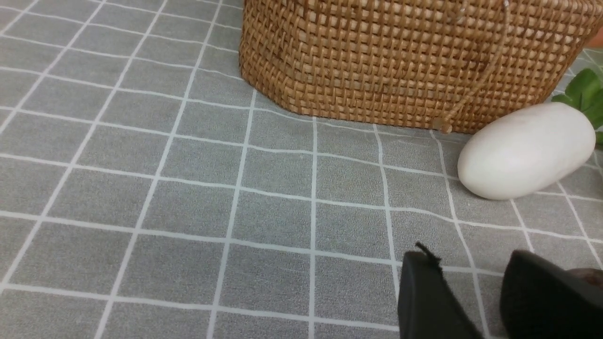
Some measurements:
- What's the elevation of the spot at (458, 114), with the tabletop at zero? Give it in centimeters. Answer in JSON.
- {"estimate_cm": 1.9}
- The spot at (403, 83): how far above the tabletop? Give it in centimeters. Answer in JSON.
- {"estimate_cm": 3.9}
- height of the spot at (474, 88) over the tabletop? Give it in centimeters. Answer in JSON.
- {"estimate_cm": 4.7}
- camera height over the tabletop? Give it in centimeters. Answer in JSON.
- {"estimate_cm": 20.1}
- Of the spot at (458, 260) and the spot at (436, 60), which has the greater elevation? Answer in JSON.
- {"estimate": "spot at (436, 60)"}
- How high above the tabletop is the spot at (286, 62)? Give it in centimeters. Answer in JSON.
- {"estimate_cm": 4.0}
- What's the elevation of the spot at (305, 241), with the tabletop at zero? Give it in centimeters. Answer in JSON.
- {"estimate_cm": 0.0}
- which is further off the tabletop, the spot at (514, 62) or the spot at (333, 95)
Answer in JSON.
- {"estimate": "spot at (514, 62)"}
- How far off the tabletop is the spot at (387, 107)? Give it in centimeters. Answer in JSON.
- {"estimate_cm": 1.7}
